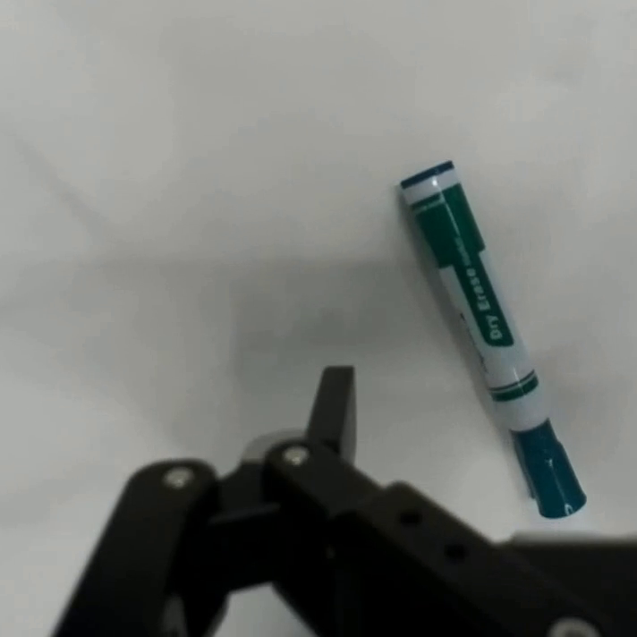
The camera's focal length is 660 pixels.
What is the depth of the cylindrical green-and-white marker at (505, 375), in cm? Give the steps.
True size ≈ 13.0 cm
Edges: (424, 171), (562, 516)
Size in pixels = √((562 − 424)² + (516 − 171)²) = 372 px
Distance from the camera = focal length × true size ÷ size in pixels = 660 × 13.0 ÷ 372 = 23.1 cm
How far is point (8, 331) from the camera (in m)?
0.24
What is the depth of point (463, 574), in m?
0.08
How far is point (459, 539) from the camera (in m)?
0.09
